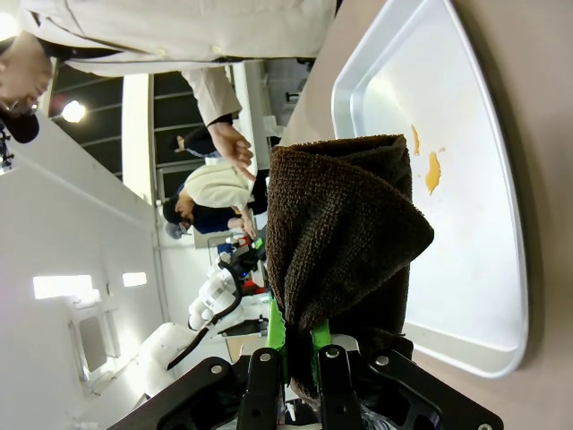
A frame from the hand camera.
camera-to-spot at (556, 192) distance - 16 centimeters
the spot at (179, 160) observed depth - 619 centimeters
the spot at (441, 247) depth from viewpoint - 30 centimeters
distance from camera to the spot at (329, 119) - 57 centimeters
